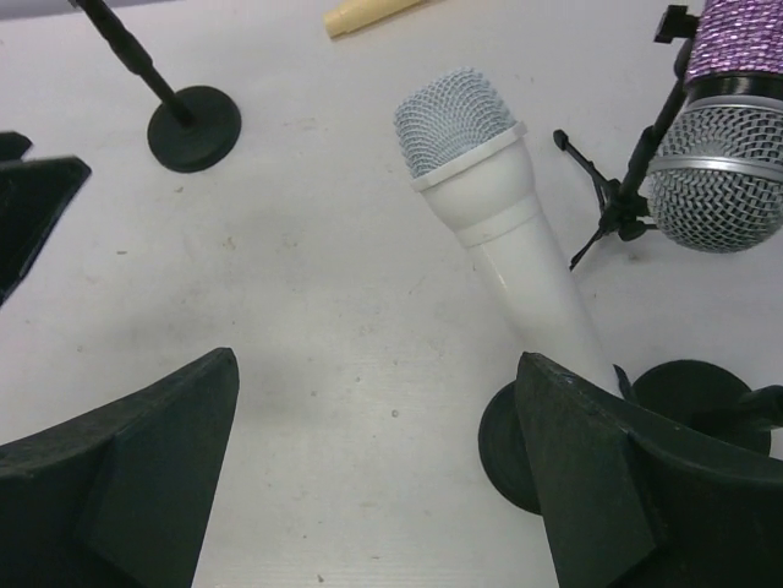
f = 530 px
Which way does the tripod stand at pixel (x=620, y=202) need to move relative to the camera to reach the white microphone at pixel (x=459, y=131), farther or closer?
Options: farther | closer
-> closer
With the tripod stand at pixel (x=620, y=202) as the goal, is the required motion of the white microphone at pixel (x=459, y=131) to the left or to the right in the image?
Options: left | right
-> right
